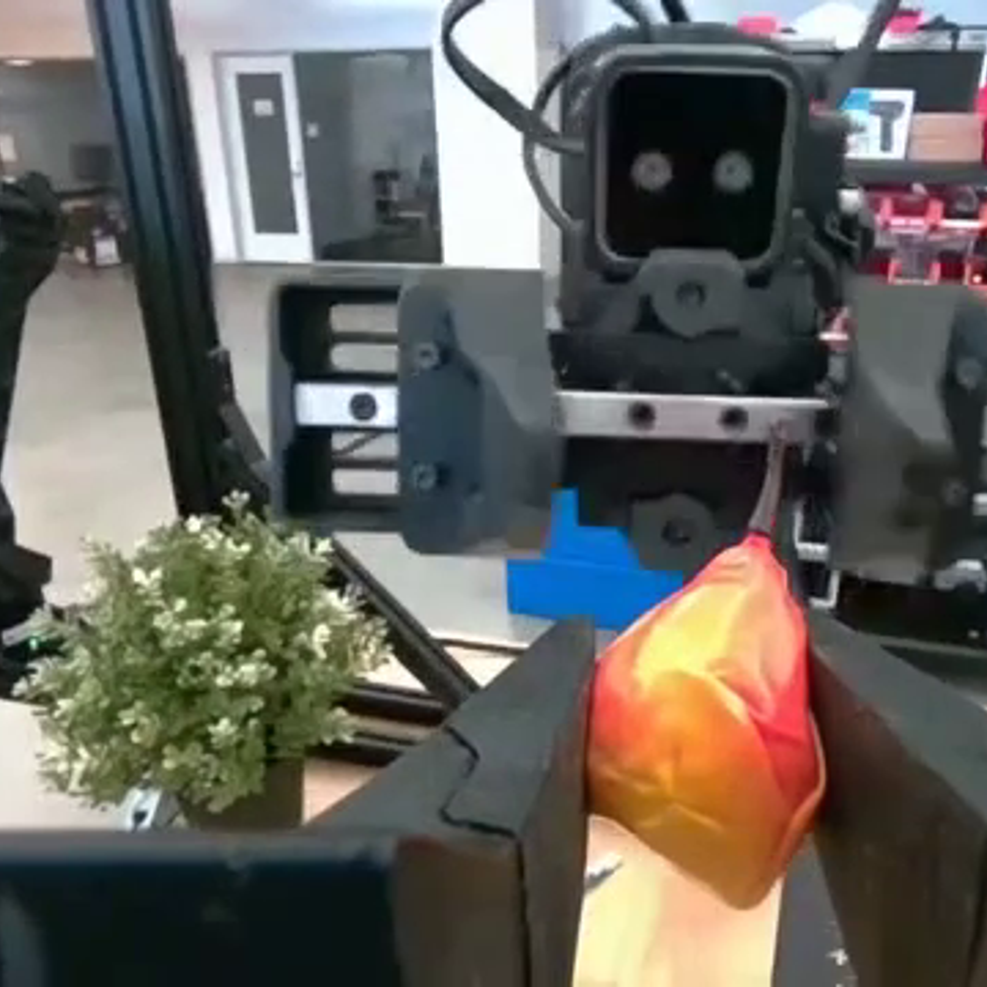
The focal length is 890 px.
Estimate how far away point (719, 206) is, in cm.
20.5
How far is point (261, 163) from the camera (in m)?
5.047
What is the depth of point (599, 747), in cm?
8.7
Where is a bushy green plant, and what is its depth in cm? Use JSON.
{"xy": [206, 662], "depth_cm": 45.0}
